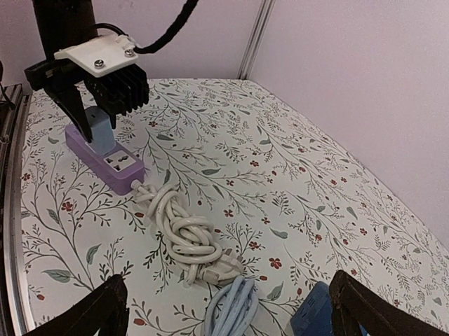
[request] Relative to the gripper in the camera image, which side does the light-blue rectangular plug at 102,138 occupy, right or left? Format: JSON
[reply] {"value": "left"}
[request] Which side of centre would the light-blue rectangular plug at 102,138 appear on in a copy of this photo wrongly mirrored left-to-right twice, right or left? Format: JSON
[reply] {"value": "left"}
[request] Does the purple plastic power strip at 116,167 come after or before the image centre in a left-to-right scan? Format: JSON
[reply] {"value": "before"}
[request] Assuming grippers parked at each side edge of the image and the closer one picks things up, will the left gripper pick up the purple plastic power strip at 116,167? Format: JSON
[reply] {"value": "yes"}
